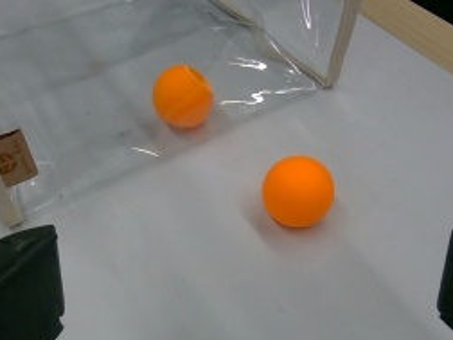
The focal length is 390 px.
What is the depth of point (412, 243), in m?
0.225
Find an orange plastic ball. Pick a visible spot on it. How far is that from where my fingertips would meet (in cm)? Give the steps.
Where the fingertips would meet: at (247, 237), depth ≈ 11.2 cm
Orange plastic ball: at (297, 184), depth ≈ 20.7 cm
Ahead = object depth − fingertip depth = 20.7 − 11.2 = 9.5 cm
Right of the fingertips ≈ 3.4 cm
Down from the fingertips ≈ -2.3 cm
Distance = √(ahead² + right² + down²) = √(9.5² + 3.4² + (-2.3)²) = 10.3 cm
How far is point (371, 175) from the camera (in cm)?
25.2
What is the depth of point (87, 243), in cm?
22.2
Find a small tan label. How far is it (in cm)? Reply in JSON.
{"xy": [6, 146], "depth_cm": 18.8}
